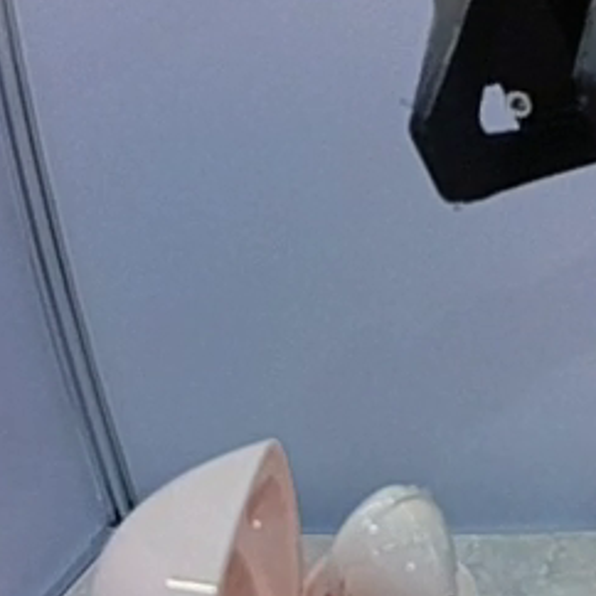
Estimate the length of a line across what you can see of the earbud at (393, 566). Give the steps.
True size: about 1.4 cm
Edge pixels: (331, 566), (456, 566)
Apparent size = 456 - 331 = 125 px
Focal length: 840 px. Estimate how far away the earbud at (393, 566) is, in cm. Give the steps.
Depth = focal length * true size / apparent size = 840 * 1.4 / 125 = 9.4 cm
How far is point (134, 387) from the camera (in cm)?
95.1
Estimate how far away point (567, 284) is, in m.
0.77
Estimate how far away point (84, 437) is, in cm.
96.7
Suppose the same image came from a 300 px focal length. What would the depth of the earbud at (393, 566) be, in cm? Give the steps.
Depth = focal length * true size / apparent size = 300 * 1.4 / 125 = 3.4 cm
